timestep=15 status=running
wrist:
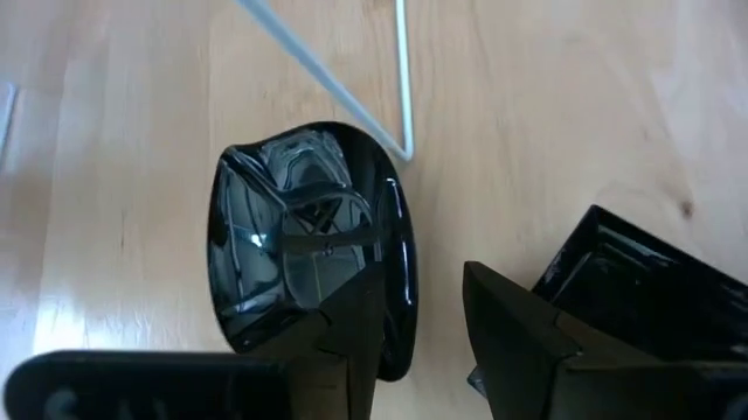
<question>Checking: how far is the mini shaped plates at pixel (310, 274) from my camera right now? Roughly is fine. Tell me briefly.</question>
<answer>6in.</answer>
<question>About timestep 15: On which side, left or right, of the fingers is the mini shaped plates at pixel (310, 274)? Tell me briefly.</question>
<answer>Pretty sure it's left.</answer>
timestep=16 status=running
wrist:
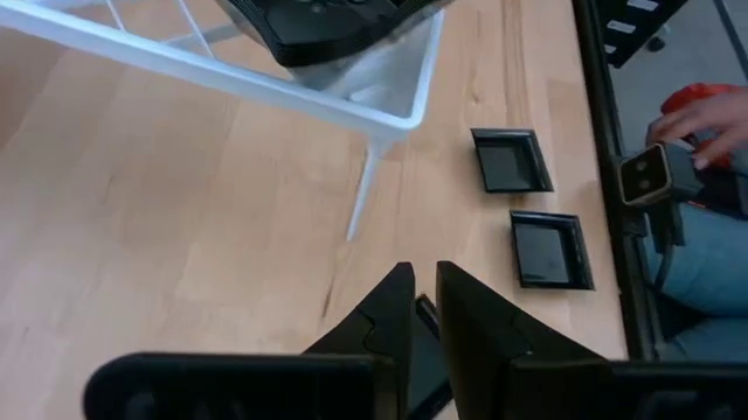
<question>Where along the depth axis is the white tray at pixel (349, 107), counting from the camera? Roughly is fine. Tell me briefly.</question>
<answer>Maybe 5in.</answer>
